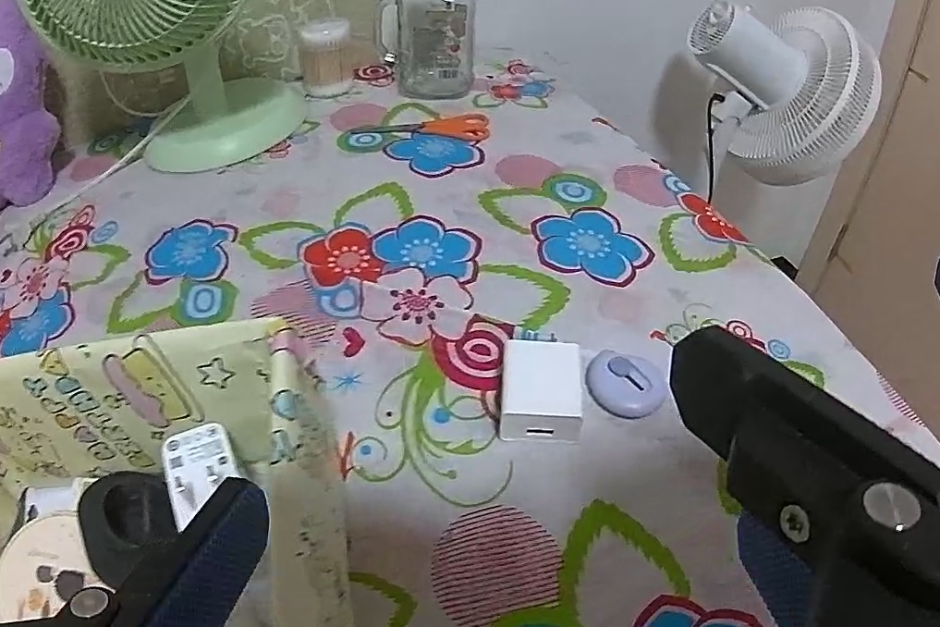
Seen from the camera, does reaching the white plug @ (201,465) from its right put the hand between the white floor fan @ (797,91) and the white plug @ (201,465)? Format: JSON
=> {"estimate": "yes"}
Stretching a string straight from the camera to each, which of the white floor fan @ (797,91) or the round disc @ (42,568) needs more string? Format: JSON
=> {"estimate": "the white floor fan"}
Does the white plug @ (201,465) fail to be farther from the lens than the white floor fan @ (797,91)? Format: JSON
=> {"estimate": "yes"}
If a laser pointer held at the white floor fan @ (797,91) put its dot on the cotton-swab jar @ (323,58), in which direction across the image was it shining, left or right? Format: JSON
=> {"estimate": "left"}
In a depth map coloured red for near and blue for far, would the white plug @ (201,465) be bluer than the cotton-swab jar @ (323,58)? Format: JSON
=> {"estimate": "no"}
